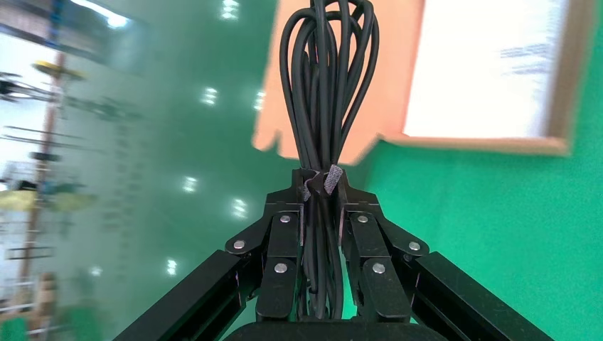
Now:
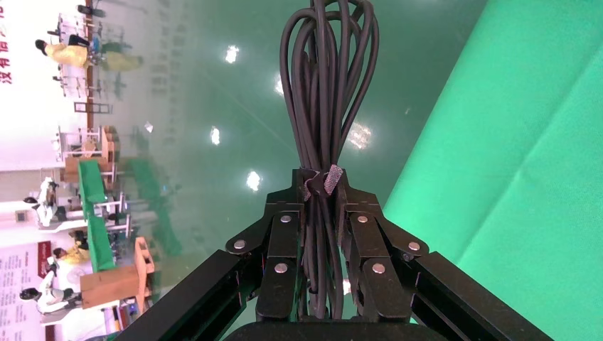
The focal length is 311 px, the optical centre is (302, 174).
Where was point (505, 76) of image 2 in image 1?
hidden
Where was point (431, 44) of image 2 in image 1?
hidden
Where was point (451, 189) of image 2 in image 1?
out of view
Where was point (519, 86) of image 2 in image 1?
hidden
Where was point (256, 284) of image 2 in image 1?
on the gripper
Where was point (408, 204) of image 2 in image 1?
out of view
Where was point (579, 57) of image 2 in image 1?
[433, 239]
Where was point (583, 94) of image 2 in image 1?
hidden
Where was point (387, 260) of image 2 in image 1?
on the gripper
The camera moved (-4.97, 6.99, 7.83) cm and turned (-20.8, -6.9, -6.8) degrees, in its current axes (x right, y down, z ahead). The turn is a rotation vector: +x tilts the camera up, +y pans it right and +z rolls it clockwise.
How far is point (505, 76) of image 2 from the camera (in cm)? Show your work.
In image 1: hidden, so can't triangulate
Depth ≈ 31.5 cm
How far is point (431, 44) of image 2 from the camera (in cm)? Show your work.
In image 1: hidden, so can't triangulate
Depth ≈ 36.9 cm
